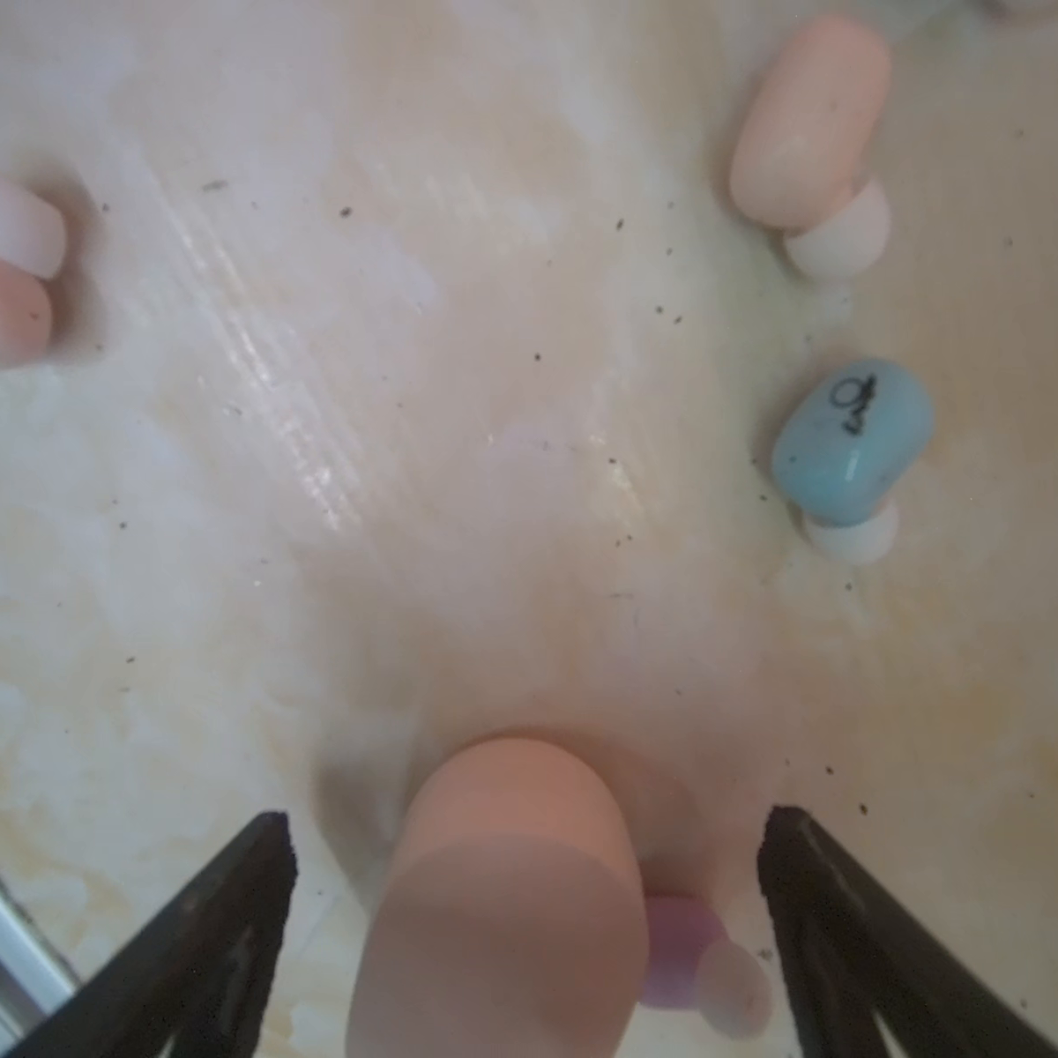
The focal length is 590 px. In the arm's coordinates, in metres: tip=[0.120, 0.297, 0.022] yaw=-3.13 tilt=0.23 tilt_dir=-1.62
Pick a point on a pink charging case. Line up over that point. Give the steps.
Pink charging case: pixel (504, 897)
Spot straight below the gripper: (526, 847)
Error right in the picture: about -0.003 m
Error up in the picture: about 0.003 m
Picture right, in the arm's axes = (cos(yaw), sin(yaw)) = (cos(-3.13), sin(-3.13)) = (-1.000, -0.012)
Picture up, in the arm's axes = (-sin(yaw), cos(yaw)) = (0.012, -1.000)
Move = error right * picture right + error up * picture up = -0.003 * (-1.000, -0.012) + 0.003 * (0.012, -1.000) = (0.003, -0.003) m
Goal = tip + move = (0.120, 0.297) + (0.003, -0.003) = (0.123, 0.294) m
Length of the move = sqrt(0.003^2 + (-0.003)^2) = 0.004 m
Lined up to begin with (within 0.02 m)? 0.004 < 0.02, so yes
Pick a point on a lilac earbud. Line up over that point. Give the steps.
Lilac earbud: pixel (681, 943)
Spot straight below the gripper: (526, 847)
Error right in the picture: about 0.028 m
Error up in the picture: about -0.023 m
Picture right, in the arm's axes = (cos(yaw), sin(yaw)) = (cos(-3.13), sin(-3.13)) = (-1.000, -0.012)
Picture up, in the arm's axes = (-sin(yaw), cos(yaw)) = (0.012, -1.000)
Move = error right * picture right + error up * picture up = 0.028 * (-1.000, -0.012) + (-0.023) * (0.012, -1.000) = (-0.028, 0.023) m
Goal = tip + move = (0.120, 0.297) + (-0.028, 0.023) = (0.092, 0.320) m
Length of the move = sqrt((-0.028)^2 + 0.023^2) = 0.036 m
Lined up to begin with (within 0.02 m)? 0.036 >= 0.02, so no
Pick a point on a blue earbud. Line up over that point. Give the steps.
Blue earbud: pixel (854, 449)
Spot straight below the gripper: (526, 847)
Error right in the picture: about 0.042 m
Error up in the picture: about 0.061 m
Picture right, in the arm's axes = (cos(yaw), sin(yaw)) = (cos(-3.13), sin(-3.13)) = (-1.000, -0.012)
Picture up, in the arm's axes = (-sin(yaw), cos(yaw)) = (0.012, -1.000)
Move = error right * picture right + error up * picture up = 0.042 * (-1.000, -0.012) + 0.061 * (0.012, -1.000) = (-0.041, -0.062) m
Goal = tip + move = (0.120, 0.297) + (-0.041, -0.062) = (0.079, 0.235) m
Length of the move = sqrt((-0.041)^2 + (-0.062)^2) = 0.074 m
Lined up to begin with (within 0.02 m)? 0.074 >= 0.02, so no
